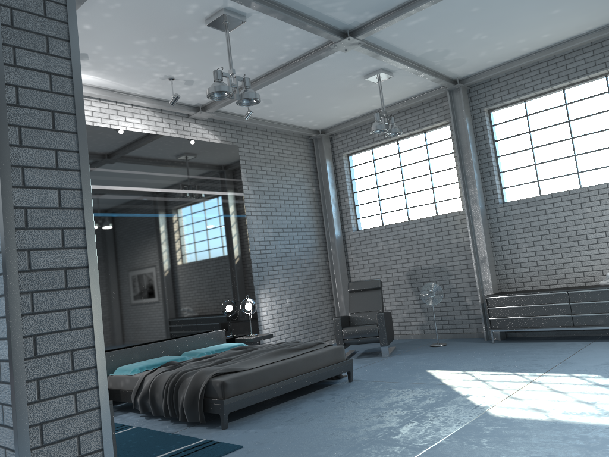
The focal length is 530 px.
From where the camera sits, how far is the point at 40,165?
73.1 inches

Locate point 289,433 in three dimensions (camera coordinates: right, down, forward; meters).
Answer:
(-0.12, 1.68, 4.32)

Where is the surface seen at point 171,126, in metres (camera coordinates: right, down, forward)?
(-1.97, -1.51, 7.80)

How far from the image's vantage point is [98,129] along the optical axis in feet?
22.2

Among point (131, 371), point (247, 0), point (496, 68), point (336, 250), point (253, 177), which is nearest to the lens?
point (247, 0)

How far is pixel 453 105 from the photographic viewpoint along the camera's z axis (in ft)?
27.1

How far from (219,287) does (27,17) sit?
613 cm

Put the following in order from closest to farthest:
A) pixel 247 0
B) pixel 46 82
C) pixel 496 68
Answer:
pixel 46 82
pixel 247 0
pixel 496 68

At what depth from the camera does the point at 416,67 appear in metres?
7.33

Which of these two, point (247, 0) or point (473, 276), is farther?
point (473, 276)

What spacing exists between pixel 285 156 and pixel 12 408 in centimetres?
809

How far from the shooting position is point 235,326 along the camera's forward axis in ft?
26.0

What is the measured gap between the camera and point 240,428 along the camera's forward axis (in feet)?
15.3

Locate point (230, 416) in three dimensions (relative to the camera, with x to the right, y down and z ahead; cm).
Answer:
(-72, 183, 516)

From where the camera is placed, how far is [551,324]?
23.1ft

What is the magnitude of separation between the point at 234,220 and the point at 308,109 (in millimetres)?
2226

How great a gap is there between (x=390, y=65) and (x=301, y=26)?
82.2 inches

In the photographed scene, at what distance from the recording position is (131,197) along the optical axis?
6.96m

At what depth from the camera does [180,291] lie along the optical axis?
730 cm

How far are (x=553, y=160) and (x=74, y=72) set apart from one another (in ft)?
23.7

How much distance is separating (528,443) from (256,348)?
11.8ft

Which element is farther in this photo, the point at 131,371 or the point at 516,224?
the point at 516,224

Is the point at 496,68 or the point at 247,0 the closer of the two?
the point at 247,0
